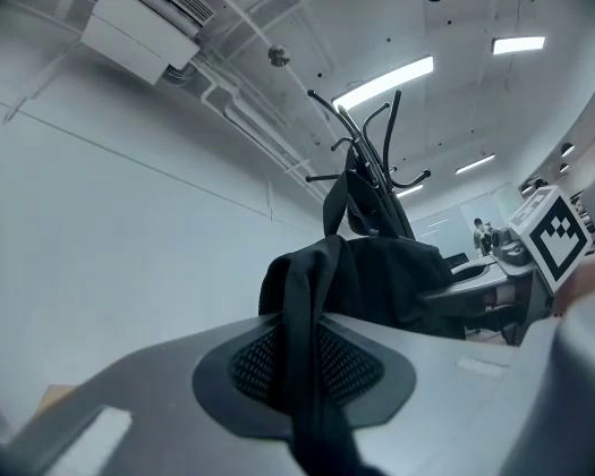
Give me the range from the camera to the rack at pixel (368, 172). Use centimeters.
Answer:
40.8 cm
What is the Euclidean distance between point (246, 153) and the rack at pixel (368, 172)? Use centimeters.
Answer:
208.8 cm
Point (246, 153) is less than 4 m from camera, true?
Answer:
yes
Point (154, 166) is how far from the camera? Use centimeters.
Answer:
97.2 cm
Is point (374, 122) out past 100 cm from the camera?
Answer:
yes
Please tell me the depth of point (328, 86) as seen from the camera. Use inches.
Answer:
71.0 in
